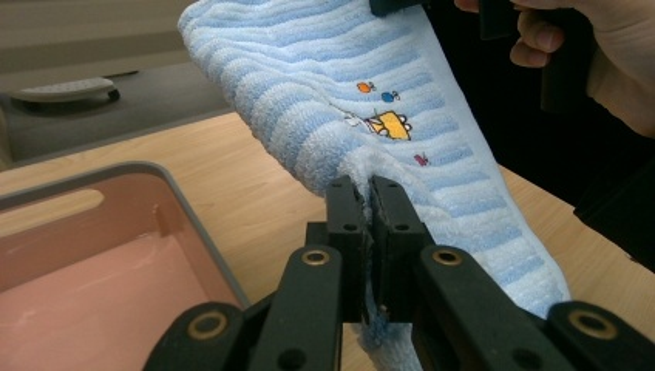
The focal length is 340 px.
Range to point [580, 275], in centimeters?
35.5 centimeters
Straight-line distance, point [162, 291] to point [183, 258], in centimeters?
3.6 centimeters
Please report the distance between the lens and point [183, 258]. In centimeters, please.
32.8 centimeters
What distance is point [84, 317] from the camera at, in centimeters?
27.8 centimeters
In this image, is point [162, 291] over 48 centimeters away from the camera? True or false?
false
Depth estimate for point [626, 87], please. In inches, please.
7.4 inches
